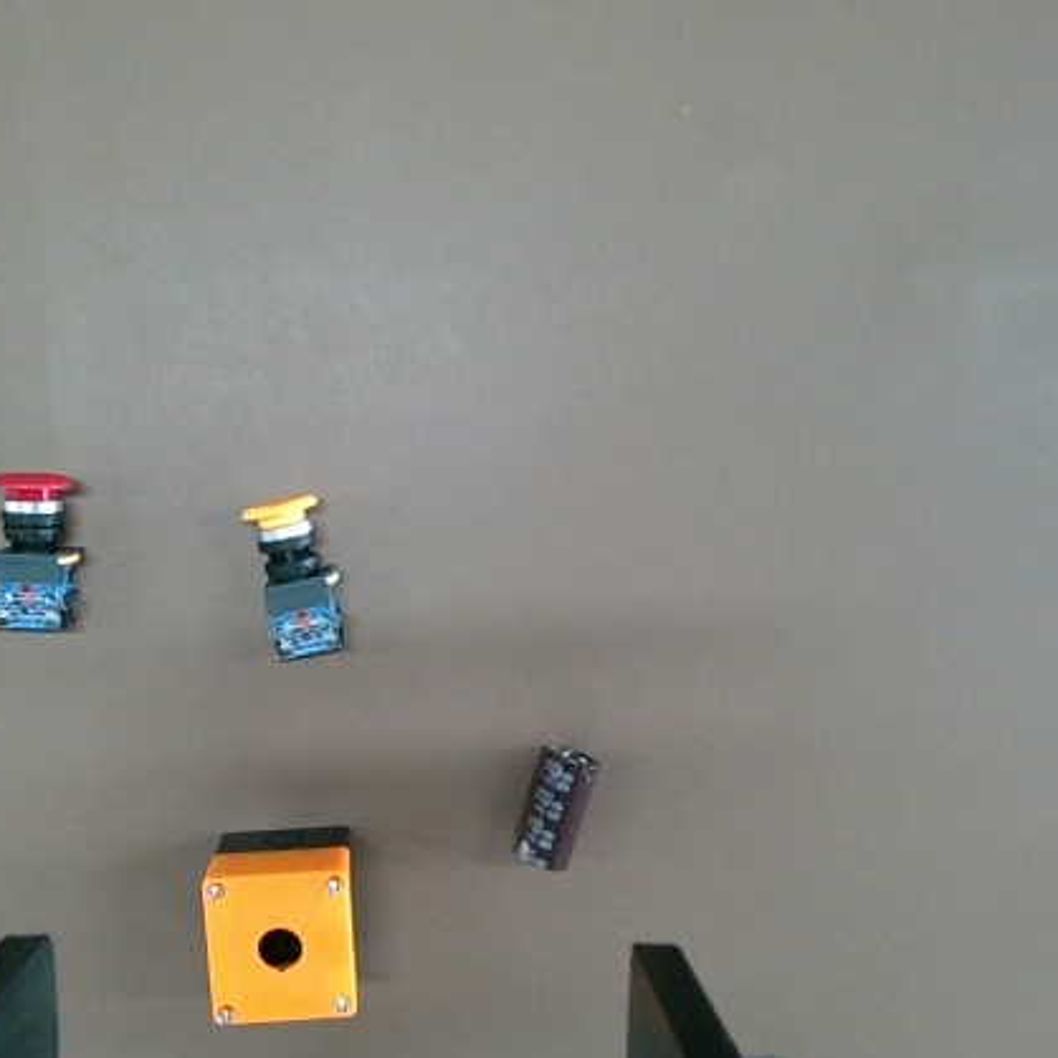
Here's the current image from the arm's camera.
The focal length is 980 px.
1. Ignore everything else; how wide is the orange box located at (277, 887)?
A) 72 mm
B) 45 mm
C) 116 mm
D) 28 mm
A
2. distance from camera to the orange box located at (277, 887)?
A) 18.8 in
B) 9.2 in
A
